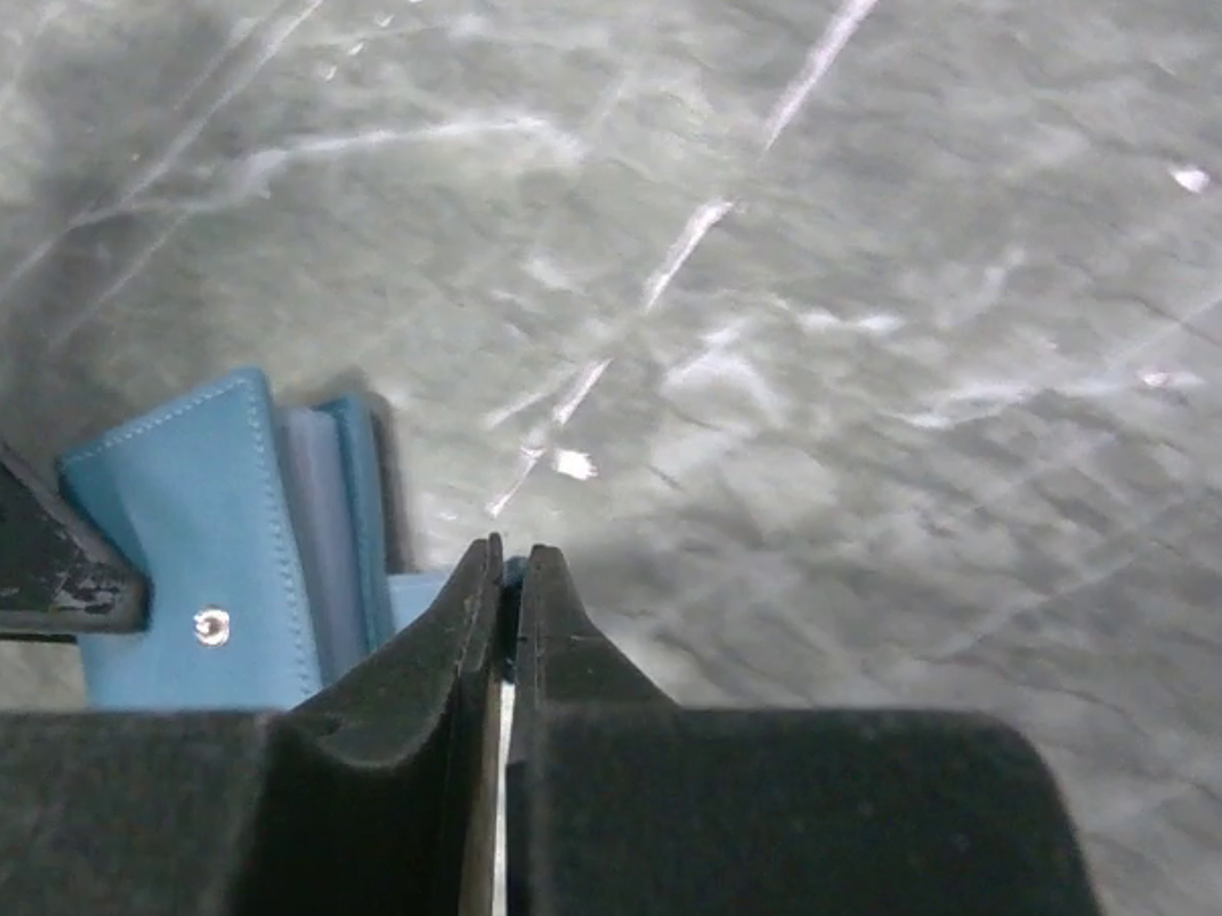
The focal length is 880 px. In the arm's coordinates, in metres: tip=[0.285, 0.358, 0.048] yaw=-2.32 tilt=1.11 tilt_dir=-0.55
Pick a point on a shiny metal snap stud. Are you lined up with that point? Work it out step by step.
Shiny metal snap stud: at (211, 619)
Going straight down, the gripper lands at: (587, 574)
Error right in the picture: about -0.075 m
Error up in the picture: about -0.009 m
Picture right, in the arm's axes = (cos(yaw), sin(yaw)) = (cos(-2.32), sin(-2.32)) = (-0.681, -0.732)
Picture up, in the arm's axes = (-sin(yaw), cos(yaw)) = (0.732, -0.681)
Move = error right * picture right + error up * picture up = -0.075 * (-0.681, -0.732) + (-0.009) * (0.732, -0.681) = (0.044, 0.061) m
New position = tip + move = (0.285, 0.358) + (0.044, 0.061) = (0.329, 0.419) m
Distance to move = sqrt(0.044^2 + 0.061^2) = 0.075 m
Lined up (within 0.02 m)? 0.075 >= 0.02, so no
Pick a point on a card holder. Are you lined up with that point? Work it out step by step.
Card holder: at (230, 487)
Going straight down, the gripper lands at: (587, 574)
Error right in the picture: about -0.071 m
Error up in the picture: about 0.019 m
Picture right, in the arm's axes = (cos(yaw), sin(yaw)) = (cos(-2.32), sin(-2.32)) = (-0.681, -0.732)
Picture up, in the arm's axes = (-sin(yaw), cos(yaw)) = (0.732, -0.681)
Move = error right * picture right + error up * picture up = -0.071 * (-0.681, -0.732) + 0.019 * (0.732, -0.681) = (0.062, 0.039) m
New position = tip + move = (0.285, 0.358) + (0.062, 0.039) = (0.347, 0.397) m
Distance to move = sqrt(0.062^2 + 0.039^2) = 0.073 m
Lined up (within 0.02 m)? 0.073 >= 0.02, so no
